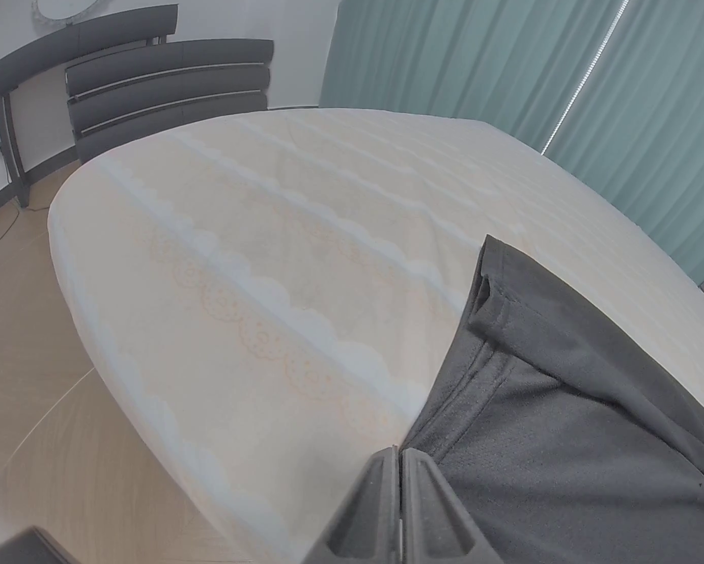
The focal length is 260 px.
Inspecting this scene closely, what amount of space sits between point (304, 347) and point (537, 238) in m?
0.282

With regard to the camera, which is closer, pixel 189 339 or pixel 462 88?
pixel 189 339

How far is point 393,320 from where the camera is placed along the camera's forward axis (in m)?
0.134

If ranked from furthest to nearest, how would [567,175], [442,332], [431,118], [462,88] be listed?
[462,88]
[567,175]
[431,118]
[442,332]

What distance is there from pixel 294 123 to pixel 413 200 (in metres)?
0.220

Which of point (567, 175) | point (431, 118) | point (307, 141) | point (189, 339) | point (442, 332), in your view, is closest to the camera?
point (189, 339)

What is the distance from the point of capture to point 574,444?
85mm

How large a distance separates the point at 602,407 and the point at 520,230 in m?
0.206

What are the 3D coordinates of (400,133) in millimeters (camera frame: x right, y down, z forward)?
(75, -257, 423)

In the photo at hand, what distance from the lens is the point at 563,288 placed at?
0.502 ft

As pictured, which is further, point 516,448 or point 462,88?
point 462,88

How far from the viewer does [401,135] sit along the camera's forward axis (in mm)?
413

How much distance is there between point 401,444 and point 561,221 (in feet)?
1.371

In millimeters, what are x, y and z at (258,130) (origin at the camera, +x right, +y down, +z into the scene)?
(-115, -179, 295)

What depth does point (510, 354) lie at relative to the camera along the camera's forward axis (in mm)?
117

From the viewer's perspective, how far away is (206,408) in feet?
0.301

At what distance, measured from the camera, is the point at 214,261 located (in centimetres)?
14.2

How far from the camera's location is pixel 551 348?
0.114m

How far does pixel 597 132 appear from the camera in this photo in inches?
36.75

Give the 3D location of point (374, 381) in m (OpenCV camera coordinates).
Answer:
(0.009, 0.043, 0.108)

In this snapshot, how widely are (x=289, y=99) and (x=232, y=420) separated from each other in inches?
85.84

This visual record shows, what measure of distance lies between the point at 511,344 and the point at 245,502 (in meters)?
0.139
